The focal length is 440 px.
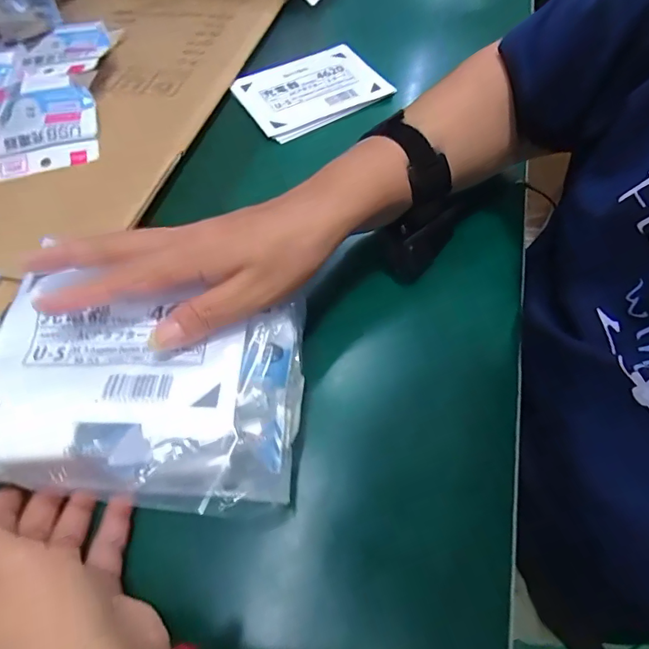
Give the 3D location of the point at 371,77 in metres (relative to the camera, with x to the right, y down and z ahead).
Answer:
(0.051, -0.270, 0.467)

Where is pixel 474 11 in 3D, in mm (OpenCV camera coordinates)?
(219, -458, 617)

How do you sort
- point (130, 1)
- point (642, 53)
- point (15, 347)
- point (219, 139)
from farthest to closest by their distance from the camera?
1. point (130, 1)
2. point (219, 139)
3. point (15, 347)
4. point (642, 53)

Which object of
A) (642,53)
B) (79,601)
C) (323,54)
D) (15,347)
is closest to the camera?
(79,601)

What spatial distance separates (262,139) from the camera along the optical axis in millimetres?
430

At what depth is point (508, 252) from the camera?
34.8 centimetres

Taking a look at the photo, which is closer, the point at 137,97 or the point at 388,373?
the point at 388,373

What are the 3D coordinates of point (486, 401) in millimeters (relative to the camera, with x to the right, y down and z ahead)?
(112, 53, 300)

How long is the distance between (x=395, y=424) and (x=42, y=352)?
8.78 inches

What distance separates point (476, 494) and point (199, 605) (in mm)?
172

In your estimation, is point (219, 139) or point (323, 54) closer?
point (219, 139)

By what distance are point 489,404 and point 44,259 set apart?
11.33 inches

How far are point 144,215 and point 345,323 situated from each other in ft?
0.67

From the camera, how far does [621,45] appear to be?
22.4cm

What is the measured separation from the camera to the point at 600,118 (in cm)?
25.0

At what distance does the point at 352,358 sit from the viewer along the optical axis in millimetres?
323

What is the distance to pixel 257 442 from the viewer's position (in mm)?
235

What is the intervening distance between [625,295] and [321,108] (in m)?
0.34

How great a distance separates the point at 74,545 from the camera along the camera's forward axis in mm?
250

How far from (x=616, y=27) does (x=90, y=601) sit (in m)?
0.37

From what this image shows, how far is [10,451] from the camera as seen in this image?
22.7 centimetres

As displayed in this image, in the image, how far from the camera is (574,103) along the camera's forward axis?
0.26m

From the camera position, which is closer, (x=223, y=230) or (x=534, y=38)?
(x=223, y=230)
